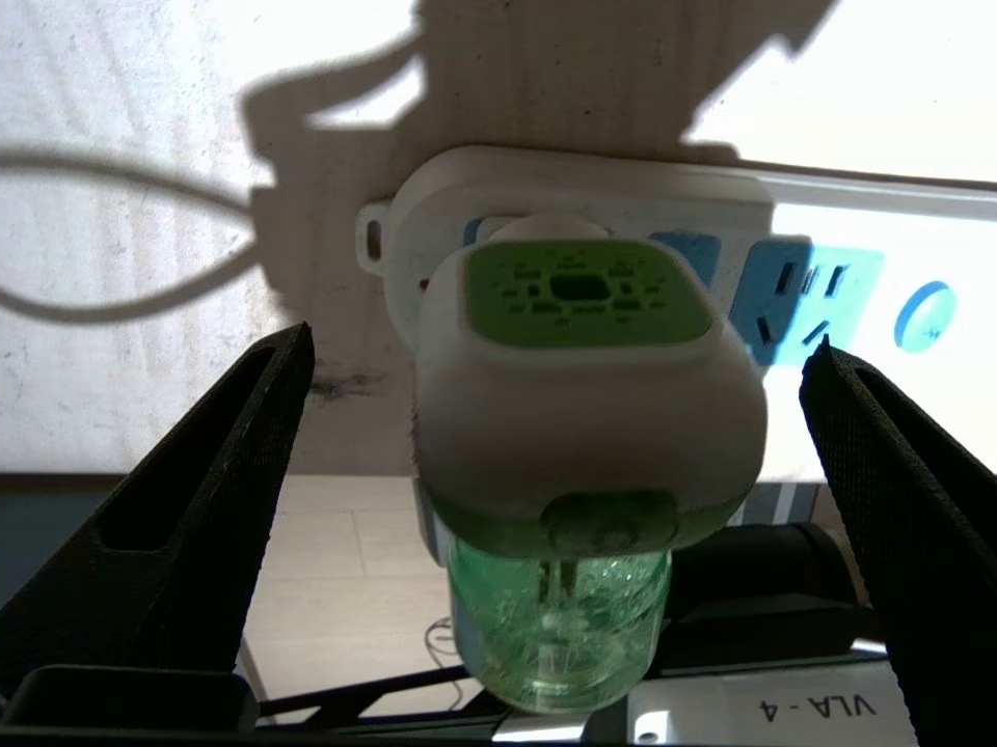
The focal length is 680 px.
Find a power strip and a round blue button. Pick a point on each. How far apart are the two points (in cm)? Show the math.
Power strip: at (922, 271), depth ≈ 16.3 cm
Round blue button: at (926, 312), depth ≈ 16.8 cm
Difference in the image plane ≈ 1.1 cm
Depth difference = 16.8 - 16.3 = 0.5 cm
Total distance = sqrt(difference in the image plane^2 + depth difference^2) = sqrt(1.1^2 + 0.5^2) = 1.2 cm
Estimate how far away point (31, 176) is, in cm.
16.5
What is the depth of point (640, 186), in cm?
15.1
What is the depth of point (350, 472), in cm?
22.8
